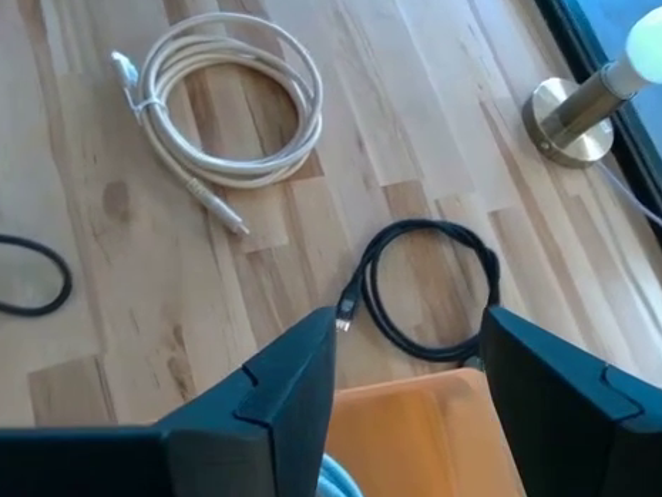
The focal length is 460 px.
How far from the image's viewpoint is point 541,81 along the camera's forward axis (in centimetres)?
47.7

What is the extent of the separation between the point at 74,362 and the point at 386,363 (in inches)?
8.07

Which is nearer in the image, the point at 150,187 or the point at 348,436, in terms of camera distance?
the point at 348,436

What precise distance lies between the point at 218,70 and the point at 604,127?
379mm

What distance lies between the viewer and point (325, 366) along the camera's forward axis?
90mm

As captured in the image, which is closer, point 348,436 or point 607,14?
point 348,436

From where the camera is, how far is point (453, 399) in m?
0.343

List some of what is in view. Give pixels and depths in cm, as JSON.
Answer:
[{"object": "orange bin", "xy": [422, 437], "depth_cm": 33.0}]

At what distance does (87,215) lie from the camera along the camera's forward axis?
1.085 ft

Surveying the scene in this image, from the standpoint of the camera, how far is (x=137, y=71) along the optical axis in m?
0.373

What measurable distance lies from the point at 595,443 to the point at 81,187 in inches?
13.91

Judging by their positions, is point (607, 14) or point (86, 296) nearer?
point (86, 296)

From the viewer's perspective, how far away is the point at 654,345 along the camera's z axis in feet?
1.315

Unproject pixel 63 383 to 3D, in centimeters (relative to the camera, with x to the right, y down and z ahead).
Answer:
(-16.2, 8.2, 29.6)

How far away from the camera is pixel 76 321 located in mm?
308

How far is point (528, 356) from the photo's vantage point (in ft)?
0.253

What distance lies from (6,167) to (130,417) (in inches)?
7.42

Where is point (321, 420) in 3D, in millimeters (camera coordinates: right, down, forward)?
(-2, 33, 88)
